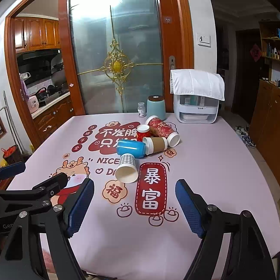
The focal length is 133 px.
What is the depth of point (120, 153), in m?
0.501
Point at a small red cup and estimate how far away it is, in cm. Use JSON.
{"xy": [143, 132], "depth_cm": 54.4}
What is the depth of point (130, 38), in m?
0.620
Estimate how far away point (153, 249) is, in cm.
25.1
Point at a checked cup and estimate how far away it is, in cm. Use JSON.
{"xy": [128, 168], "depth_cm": 40.7}
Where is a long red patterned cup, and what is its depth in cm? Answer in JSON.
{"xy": [161, 129], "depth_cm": 55.7}
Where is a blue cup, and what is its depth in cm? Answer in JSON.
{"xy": [131, 148], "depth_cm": 49.0}
